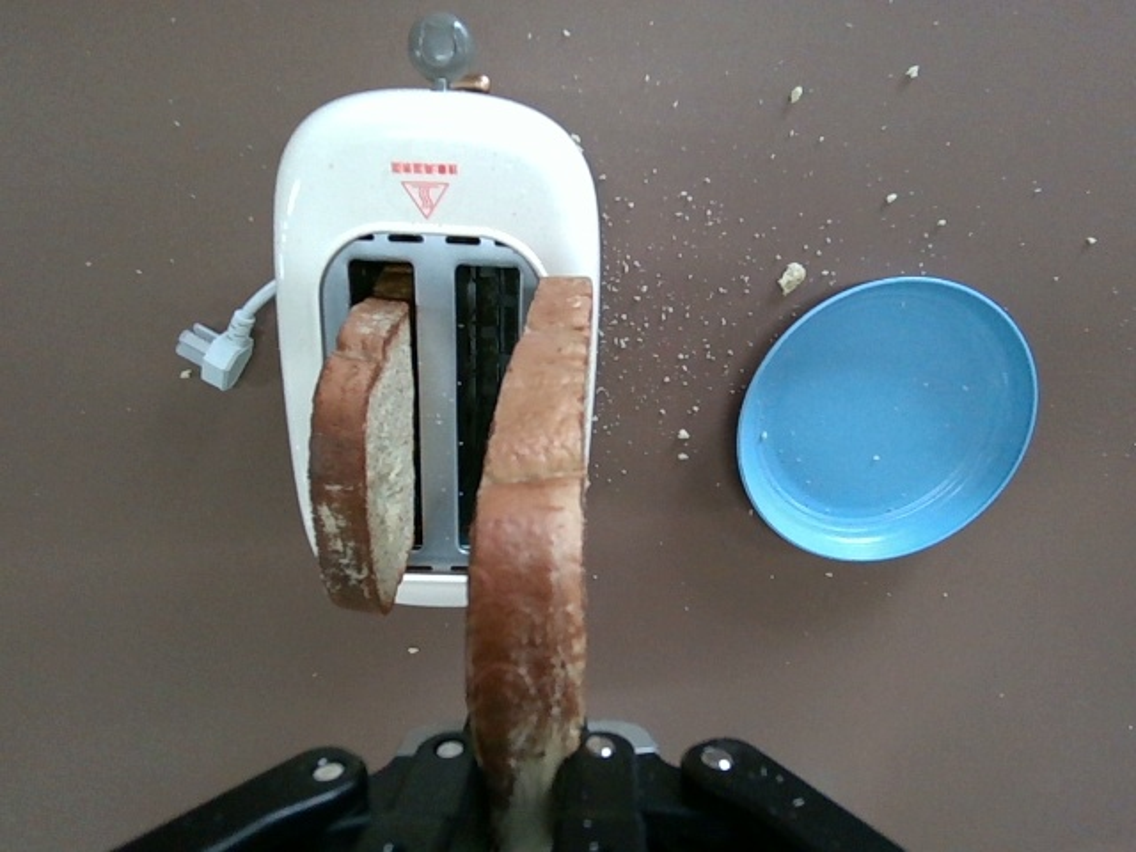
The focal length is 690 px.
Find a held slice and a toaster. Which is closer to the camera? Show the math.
Held slice: at (533, 533), depth ~ 10.6 cm
Toaster: at (444, 160), depth ~ 24.7 cm
Compare the depths: 10.6 < 24.7
Closer to the camera: held slice
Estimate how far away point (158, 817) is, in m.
0.566
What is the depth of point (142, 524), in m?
0.469
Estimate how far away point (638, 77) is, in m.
0.385
